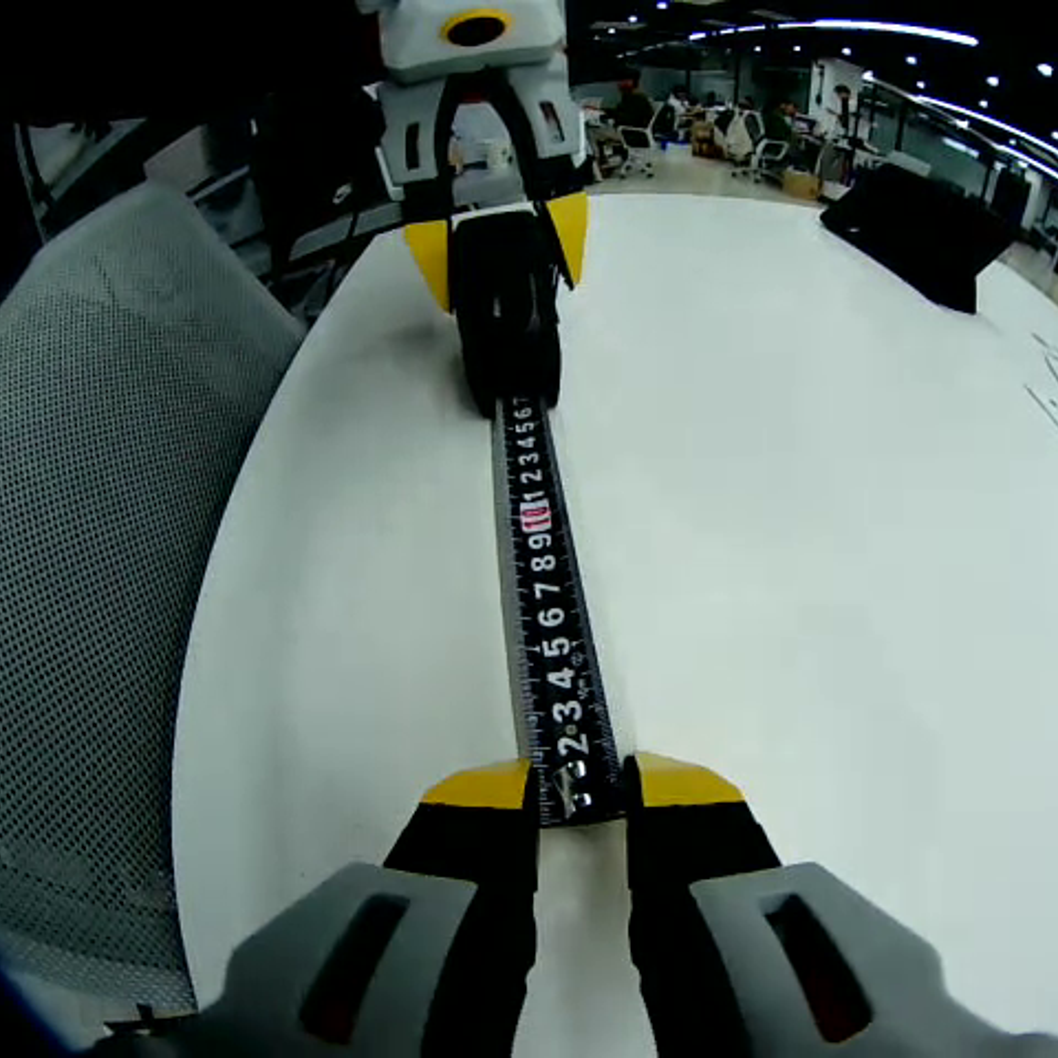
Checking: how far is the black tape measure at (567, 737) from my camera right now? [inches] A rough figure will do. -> 5 inches
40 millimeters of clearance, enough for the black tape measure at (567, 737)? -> Yes
